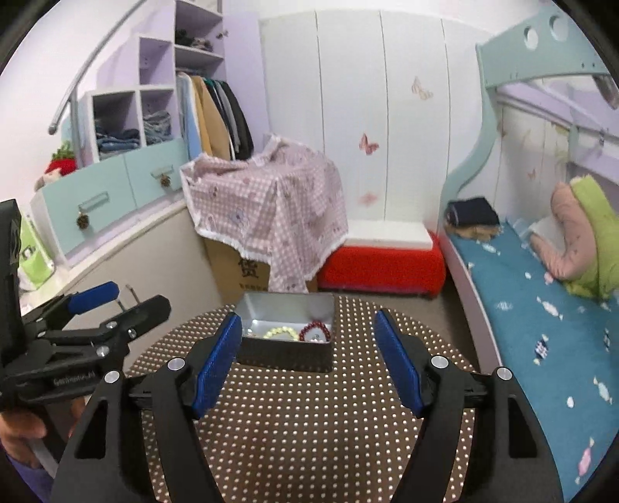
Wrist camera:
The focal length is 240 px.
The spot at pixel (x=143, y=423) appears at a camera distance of 21.6 cm.
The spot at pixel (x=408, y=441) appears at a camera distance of 19.7 cm.
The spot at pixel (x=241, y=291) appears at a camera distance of 117.8 cm.
